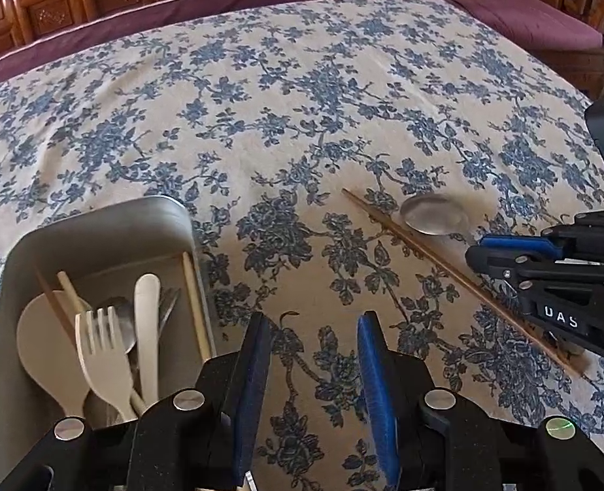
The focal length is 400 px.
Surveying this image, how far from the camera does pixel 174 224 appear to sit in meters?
0.230

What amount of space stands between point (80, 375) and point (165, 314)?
64 mm

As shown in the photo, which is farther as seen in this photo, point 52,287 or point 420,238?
point 420,238

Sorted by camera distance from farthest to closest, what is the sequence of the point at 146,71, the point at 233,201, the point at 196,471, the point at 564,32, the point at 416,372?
the point at 564,32 > the point at 146,71 > the point at 233,201 > the point at 416,372 > the point at 196,471

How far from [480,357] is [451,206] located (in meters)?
0.119

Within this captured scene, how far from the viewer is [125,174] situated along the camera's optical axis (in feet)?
1.033

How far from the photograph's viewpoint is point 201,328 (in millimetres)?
224

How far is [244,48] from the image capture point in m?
0.460

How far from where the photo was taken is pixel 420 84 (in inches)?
15.55

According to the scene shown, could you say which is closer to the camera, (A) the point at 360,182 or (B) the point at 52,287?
(B) the point at 52,287

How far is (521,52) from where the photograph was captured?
46.9cm

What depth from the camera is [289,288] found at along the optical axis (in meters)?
0.244

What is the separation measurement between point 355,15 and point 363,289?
18.60 inches

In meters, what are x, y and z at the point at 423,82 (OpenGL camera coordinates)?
(0.132, 0.176, -0.397)

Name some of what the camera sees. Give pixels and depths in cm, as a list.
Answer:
- table (316, 93): 38.2 cm
- spoon bowl (430, 214): 27.9 cm
- white fork (102, 342): 18.8 cm
- grey metal bin (99, 237): 22.5 cm

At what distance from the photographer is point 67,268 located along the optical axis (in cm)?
22.7

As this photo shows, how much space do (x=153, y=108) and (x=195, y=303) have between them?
0.245m

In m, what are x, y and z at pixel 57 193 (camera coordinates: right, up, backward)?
(-0.215, 0.042, -0.304)
